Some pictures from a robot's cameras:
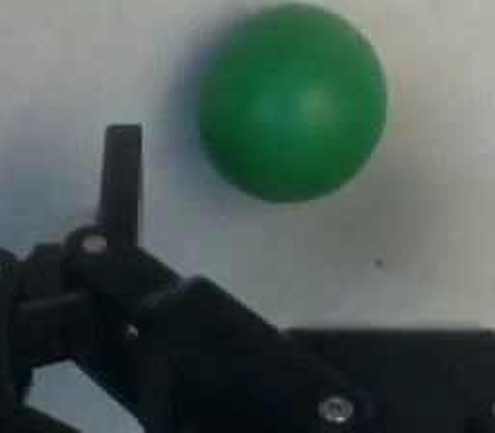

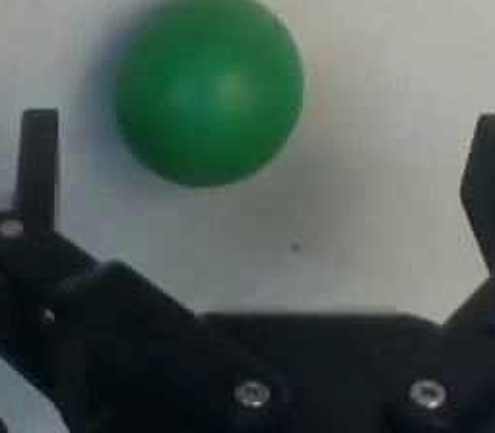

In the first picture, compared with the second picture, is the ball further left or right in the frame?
Right.
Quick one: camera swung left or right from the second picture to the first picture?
Left.
